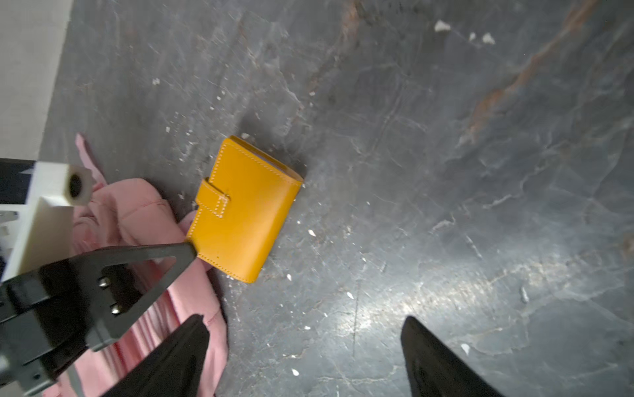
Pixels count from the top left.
Q1. To come at the yellow wallet at [243, 209] from its side facing the gripper, should you approach it from its right or left, in the camera's view?
A1. right

Q2. What sign is the bag at [137, 212]'s horizontal offset from centre if leftward counts as positive, positive or negative?
A2. positive

